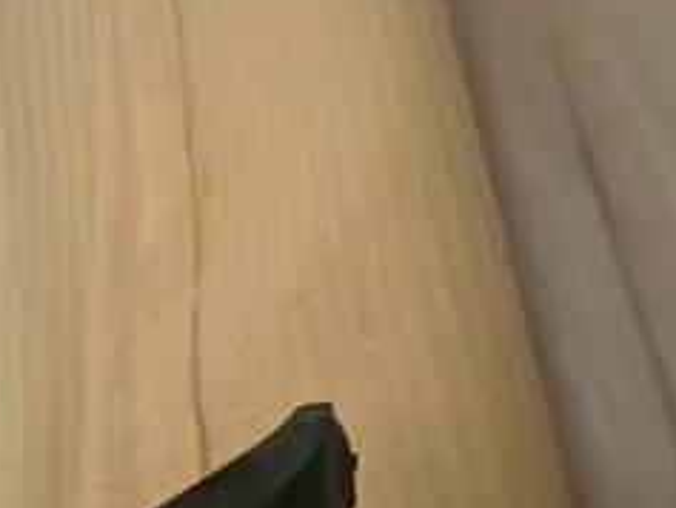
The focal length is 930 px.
The depth of the spot at (x=420, y=301) is 156 mm.
In this image, the depth of the spot at (x=318, y=255) is roughly 167 mm.
Of the spot at (x=29, y=215) and the spot at (x=651, y=415), nearest the camera position is the spot at (x=651, y=415).
The distance between the camera and the spot at (x=72, y=258) comes out to 186 mm.
The distance from the camera to the spot at (x=218, y=266) is 174 mm.
distance from the spot at (x=72, y=258) to the spot at (x=218, y=266) is roughly 31 mm
From the look of it, the spot at (x=49, y=423) is 170 mm from the camera.
